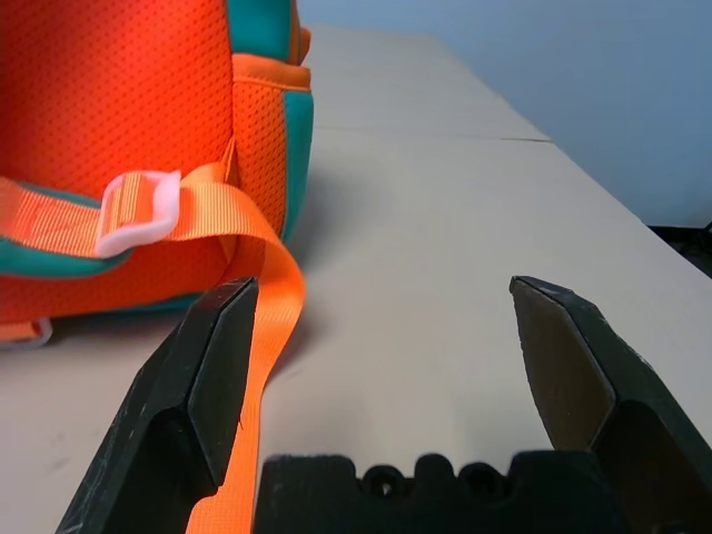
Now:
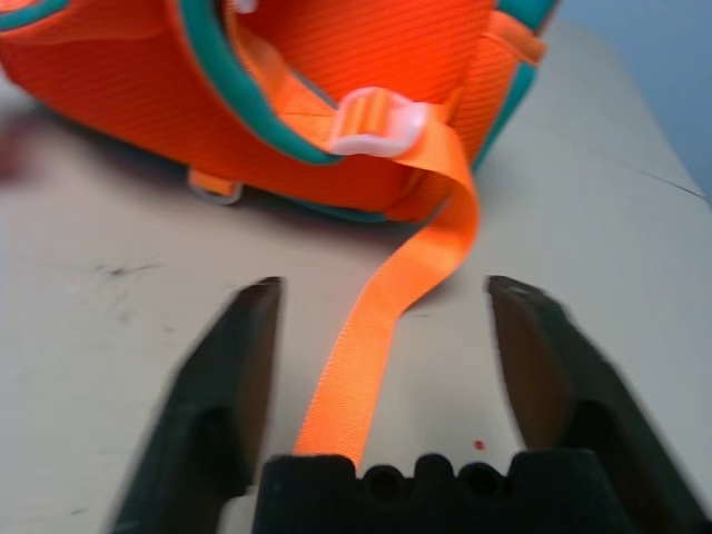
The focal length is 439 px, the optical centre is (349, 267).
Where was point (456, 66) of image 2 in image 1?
[218, 118]
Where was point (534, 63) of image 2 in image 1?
[302, 88]
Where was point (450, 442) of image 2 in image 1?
hidden
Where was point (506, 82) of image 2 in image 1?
[280, 115]
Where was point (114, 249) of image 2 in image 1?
out of view
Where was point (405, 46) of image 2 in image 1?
[153, 119]
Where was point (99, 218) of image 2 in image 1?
out of view
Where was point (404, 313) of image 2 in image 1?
[271, 379]
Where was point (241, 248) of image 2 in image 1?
[70, 387]
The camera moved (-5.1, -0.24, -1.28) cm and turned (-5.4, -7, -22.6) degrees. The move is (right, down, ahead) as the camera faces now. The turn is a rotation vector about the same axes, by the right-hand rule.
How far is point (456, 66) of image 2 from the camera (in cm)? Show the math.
Same point in image 1: (218, 118)
Lens distortion: small
With the camera's turn undone = (218, 118) rotated by (5.4, 7, 22.6) degrees = (345, 45)
Parallax in x = 345 − 456 = -111 px
Pixels from centre = 345 − 349 = -4 px
Depth = (focal length × move right − pixels from centre × move ahead) ÷ parallax = (439 × (-5.1) − (-4) × (-1.28)) ÷ (-111) = (-2238.9 − 5.12) ÷ (-111) = -2244.02 ÷ (-111) = 20.2 cm
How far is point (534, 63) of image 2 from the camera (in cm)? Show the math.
Same point in image 1: (302, 88)
Lens distortion: small
With the camera's turn undone = (302, 88) rotated by (5.4, 7, 22.6) degrees = (438, 44)
Parallax in x = 438 − 534 = -96 px
Pixels from centre = 438 − 349 = 89 px
Depth = (focal length × move right − pixels from centre × move ahead) ÷ parallax = (439 × (-5.1) − 89 × (-1.28)) ÷ (-96) = (-2238.9 − (-113.92)) ÷ (-96) = -2124.98 ÷ (-96) = 22.1 cm
